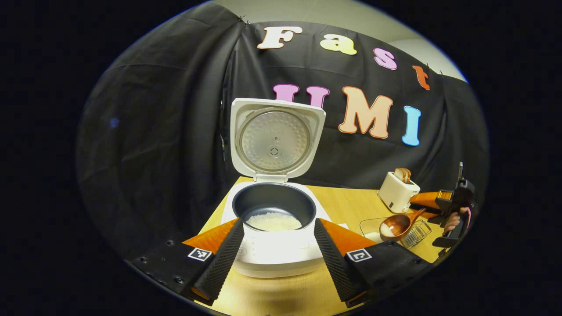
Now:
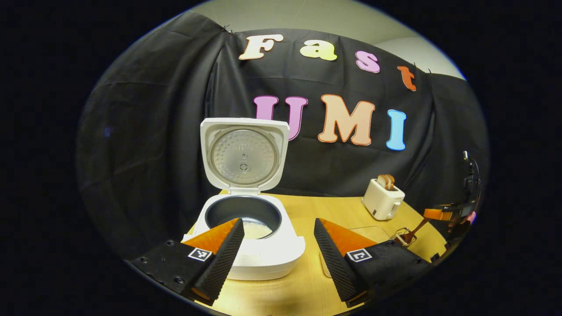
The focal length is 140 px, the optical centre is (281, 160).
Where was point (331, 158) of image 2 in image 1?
[349, 149]
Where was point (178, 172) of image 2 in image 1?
[192, 160]
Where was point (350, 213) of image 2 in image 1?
[368, 204]
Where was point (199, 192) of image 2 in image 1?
[213, 183]
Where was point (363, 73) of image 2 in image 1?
[381, 69]
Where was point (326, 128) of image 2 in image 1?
[346, 119]
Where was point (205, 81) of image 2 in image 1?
[222, 68]
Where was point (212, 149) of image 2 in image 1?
[242, 130]
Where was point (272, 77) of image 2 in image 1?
[293, 67]
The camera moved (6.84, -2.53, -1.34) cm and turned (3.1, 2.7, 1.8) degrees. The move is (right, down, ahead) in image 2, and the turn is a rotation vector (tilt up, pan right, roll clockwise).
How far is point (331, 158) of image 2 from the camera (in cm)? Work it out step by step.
In image 1: (349, 149)
Lens distortion: too large to triangulate
Depth ≈ 73.0 cm
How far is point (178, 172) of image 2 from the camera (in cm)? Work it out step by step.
In image 1: (192, 160)
Lens distortion: too large to triangulate
Depth ≈ 59.6 cm
